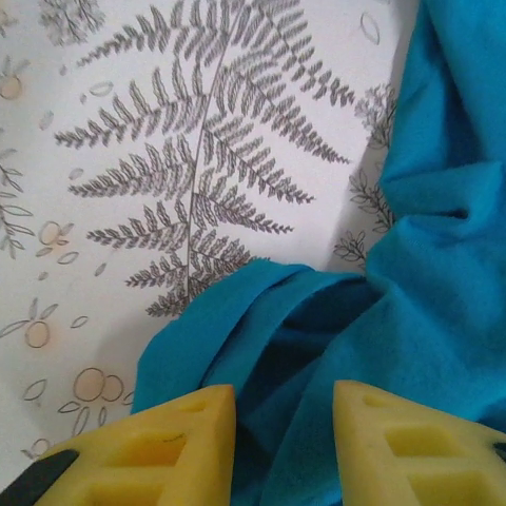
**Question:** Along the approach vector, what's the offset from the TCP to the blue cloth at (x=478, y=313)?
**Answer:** 0.013 m from the fingertips.

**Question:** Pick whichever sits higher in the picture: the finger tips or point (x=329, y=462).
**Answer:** In the picture, the finger tips appear higher than point (x=329, y=462).

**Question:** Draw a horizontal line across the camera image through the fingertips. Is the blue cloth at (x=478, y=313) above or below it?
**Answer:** The blue cloth at (x=478, y=313) appears above the fingertips in the camera image.

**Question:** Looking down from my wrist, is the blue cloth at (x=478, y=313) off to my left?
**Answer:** No

